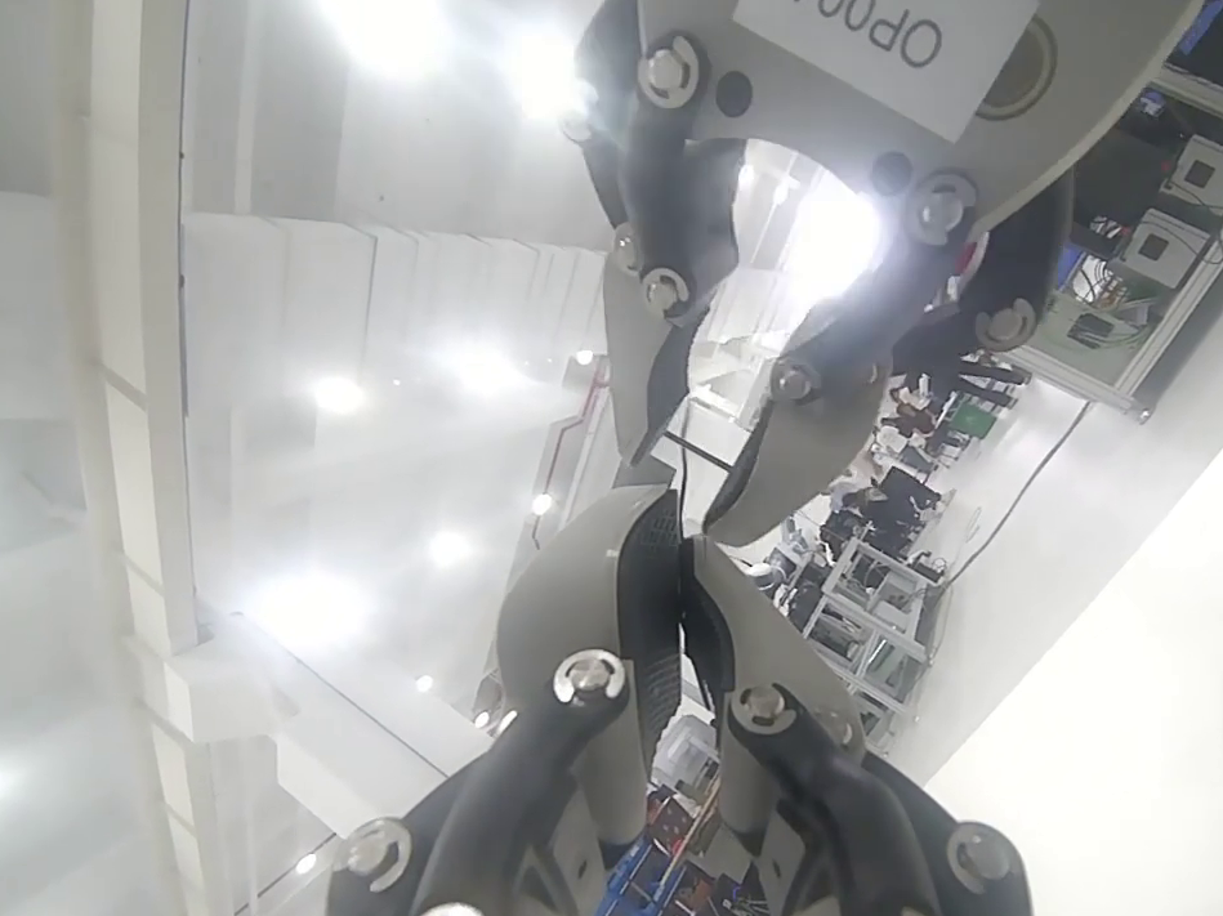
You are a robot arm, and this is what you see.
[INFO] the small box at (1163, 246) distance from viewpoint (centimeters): 244.0
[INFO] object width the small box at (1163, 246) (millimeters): 271
